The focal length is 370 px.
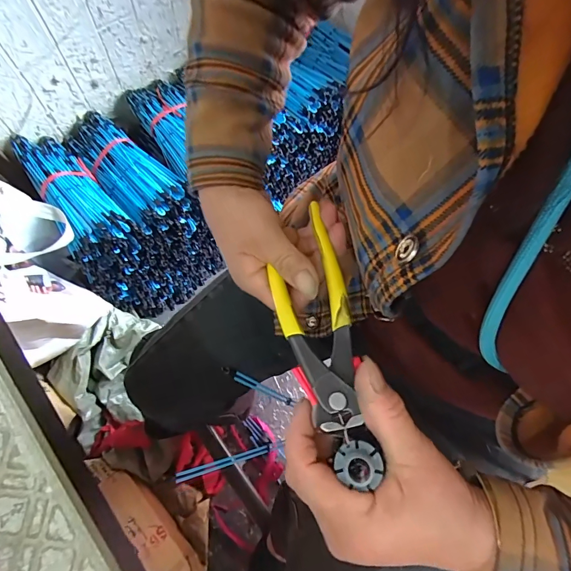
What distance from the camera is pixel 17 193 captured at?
0.598 metres

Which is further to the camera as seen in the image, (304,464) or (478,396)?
(478,396)

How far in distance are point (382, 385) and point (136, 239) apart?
0.612 metres

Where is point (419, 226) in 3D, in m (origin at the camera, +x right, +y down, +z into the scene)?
(0.066, -0.029, 0.183)

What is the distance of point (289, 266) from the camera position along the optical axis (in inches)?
9.68

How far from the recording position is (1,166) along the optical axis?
0.696 meters

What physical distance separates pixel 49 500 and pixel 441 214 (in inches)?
9.72

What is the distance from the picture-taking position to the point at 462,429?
0.360 metres

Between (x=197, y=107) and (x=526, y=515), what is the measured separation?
1.069ft

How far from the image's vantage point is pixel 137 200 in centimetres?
66.8

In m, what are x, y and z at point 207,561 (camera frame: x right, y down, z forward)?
(-0.175, 0.611, 0.831)

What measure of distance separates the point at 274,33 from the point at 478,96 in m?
0.196

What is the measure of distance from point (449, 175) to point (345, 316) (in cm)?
10.4

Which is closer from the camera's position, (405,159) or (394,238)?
(405,159)

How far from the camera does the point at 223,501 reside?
0.876m

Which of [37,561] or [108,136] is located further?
[108,136]

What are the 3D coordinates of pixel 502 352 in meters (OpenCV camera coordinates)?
(0.121, 0.037, 0.211)

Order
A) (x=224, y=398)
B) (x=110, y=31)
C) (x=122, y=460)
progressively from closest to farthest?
(x=224, y=398) → (x=110, y=31) → (x=122, y=460)

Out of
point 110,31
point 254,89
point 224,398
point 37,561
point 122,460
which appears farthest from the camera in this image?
point 122,460

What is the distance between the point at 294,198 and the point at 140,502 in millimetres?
721

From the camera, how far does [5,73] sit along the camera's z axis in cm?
60.0

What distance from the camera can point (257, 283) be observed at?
26.1cm

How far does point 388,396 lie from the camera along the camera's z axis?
19.2cm
